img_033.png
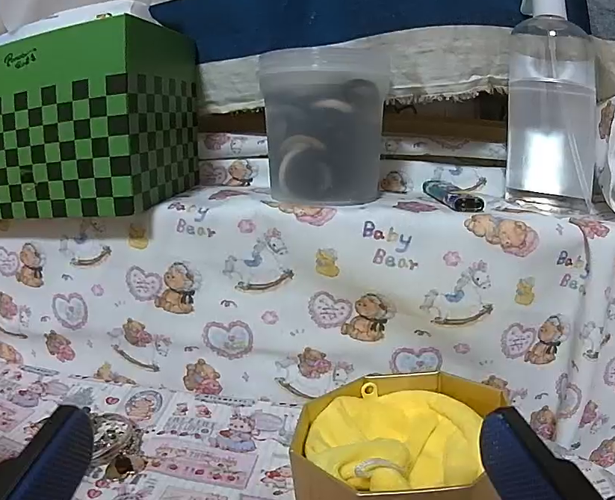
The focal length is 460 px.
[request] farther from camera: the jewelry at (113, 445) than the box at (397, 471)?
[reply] yes
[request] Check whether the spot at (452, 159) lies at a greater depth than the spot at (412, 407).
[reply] yes
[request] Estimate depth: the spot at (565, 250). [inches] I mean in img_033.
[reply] About 10.5 in from the camera.
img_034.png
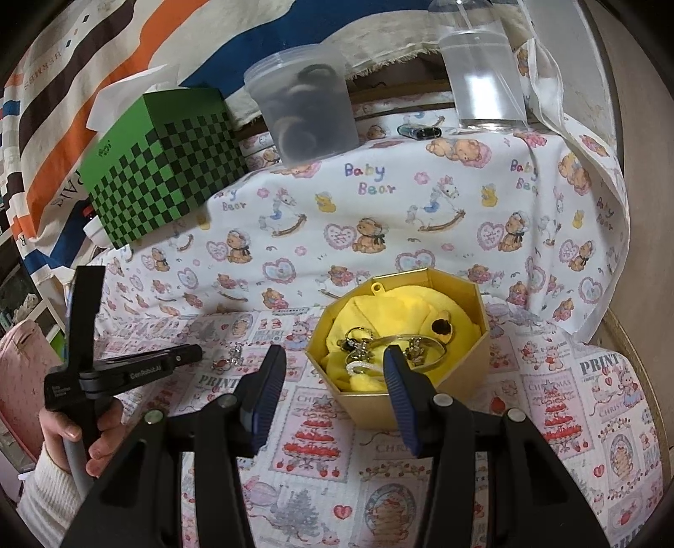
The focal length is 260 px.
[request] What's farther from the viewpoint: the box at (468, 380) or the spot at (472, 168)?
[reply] My answer is the spot at (472, 168).
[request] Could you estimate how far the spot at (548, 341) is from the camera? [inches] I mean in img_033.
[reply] Estimated at 11.2 in.
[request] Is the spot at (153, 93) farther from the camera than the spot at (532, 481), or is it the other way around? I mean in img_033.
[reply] The spot at (153, 93), by depth.
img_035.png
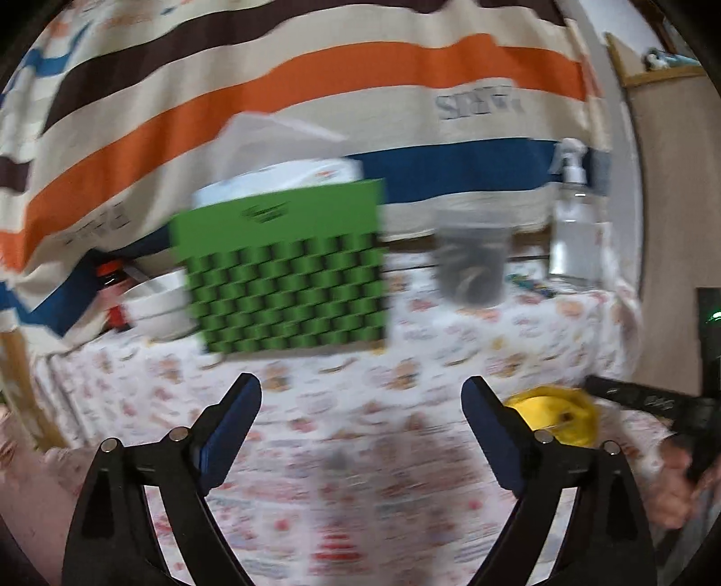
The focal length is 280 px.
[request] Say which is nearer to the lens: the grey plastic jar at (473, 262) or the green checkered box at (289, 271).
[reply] The green checkered box is closer to the camera.
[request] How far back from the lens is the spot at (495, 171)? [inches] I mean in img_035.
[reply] About 10.4 in.
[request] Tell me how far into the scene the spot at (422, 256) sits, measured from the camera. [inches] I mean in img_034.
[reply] Around 8.6 in.
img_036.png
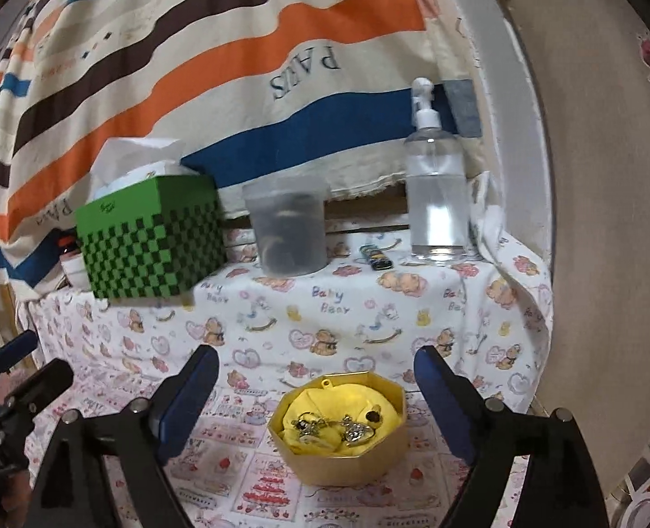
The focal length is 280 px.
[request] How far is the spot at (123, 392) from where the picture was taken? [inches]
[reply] I'd say 11.2 in.
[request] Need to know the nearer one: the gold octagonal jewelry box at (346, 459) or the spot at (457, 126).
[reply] The gold octagonal jewelry box at (346, 459), I think.
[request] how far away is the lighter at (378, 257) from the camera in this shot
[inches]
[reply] It's about 11.3 in away.
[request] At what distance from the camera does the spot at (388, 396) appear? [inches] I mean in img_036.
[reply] The depth is 9.4 in.
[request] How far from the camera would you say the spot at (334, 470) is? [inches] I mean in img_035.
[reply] Roughly 10.1 in.
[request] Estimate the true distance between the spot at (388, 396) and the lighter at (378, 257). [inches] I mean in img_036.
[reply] Just about 5.6 in.
